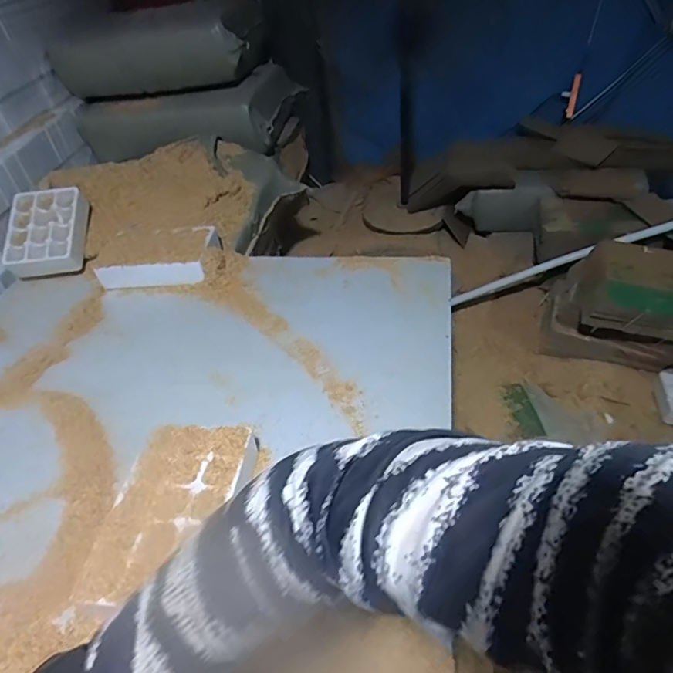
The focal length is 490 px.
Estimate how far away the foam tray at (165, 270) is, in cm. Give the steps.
Edge pixels: (103, 288), (220, 239)
Physical size ≈ 35.8 cm
Size in pixels = √((220 - 103)² + (288 - 239)²) = 127 px
Distance = focal length · physical size / size in pixels = 490 · 35.8 / 127 = 138.1 cm
